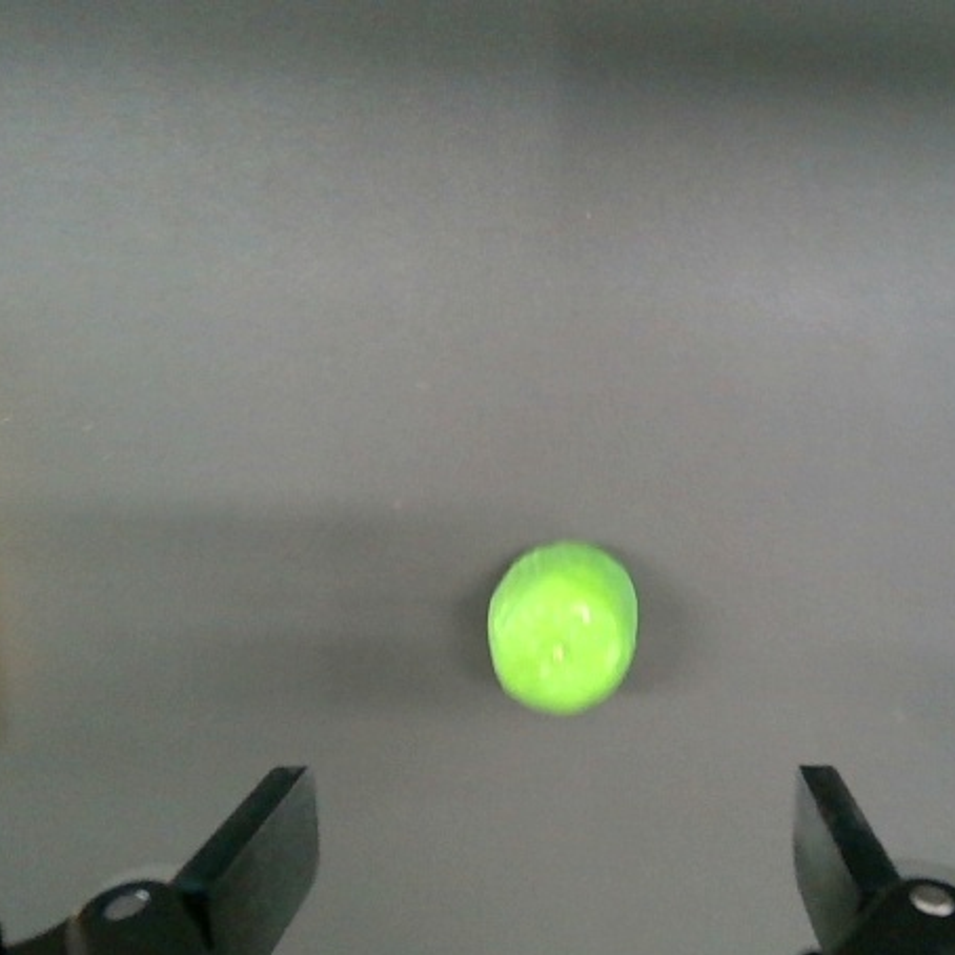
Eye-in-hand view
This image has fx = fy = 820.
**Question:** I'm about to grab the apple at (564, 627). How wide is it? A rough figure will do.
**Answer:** Approx. 3 inches.

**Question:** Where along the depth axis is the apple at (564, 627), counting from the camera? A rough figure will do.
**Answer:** Approx. 14 inches.

